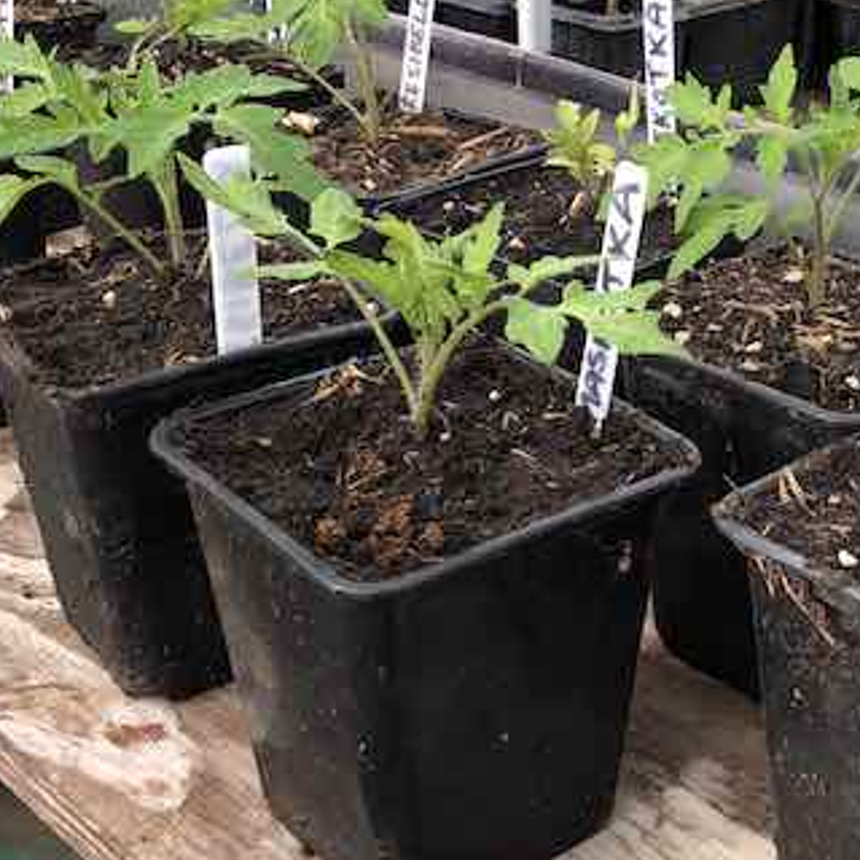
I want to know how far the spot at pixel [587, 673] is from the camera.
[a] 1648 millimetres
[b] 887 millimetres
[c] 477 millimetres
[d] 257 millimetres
c

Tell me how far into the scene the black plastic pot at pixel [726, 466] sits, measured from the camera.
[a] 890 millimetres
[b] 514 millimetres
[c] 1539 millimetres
b

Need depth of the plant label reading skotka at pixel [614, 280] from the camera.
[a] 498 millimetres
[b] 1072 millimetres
a

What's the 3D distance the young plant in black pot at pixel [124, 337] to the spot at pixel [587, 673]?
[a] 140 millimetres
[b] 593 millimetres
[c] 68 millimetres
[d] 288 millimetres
a

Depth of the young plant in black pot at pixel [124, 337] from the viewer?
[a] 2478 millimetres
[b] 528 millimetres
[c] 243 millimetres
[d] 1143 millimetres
b

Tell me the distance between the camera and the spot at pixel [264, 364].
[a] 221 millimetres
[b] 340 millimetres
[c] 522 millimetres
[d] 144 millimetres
c

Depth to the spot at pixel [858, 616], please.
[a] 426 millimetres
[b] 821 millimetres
a

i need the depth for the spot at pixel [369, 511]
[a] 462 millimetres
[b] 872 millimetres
a

